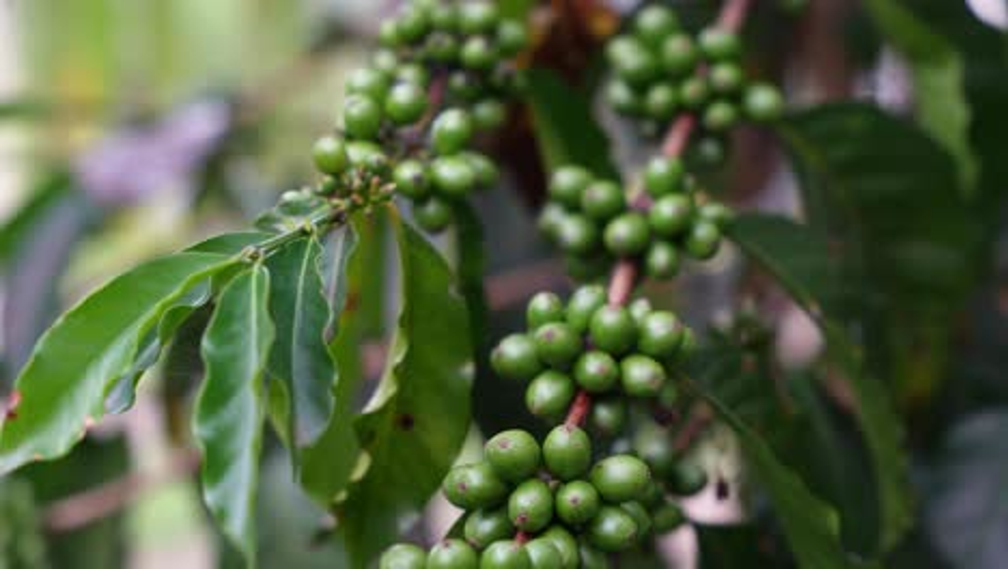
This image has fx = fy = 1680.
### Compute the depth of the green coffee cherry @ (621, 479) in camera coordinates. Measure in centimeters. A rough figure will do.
about 38 centimeters

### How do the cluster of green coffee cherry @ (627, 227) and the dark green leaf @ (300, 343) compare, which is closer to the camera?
the dark green leaf

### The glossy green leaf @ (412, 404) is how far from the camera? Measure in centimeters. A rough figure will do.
about 43 centimeters

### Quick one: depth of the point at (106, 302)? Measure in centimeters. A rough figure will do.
about 38 centimeters

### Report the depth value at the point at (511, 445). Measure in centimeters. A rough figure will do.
about 38 centimeters

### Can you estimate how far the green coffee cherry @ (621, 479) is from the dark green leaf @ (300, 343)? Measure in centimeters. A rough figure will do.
about 8 centimeters

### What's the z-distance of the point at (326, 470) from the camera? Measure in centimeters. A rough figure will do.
about 44 centimeters

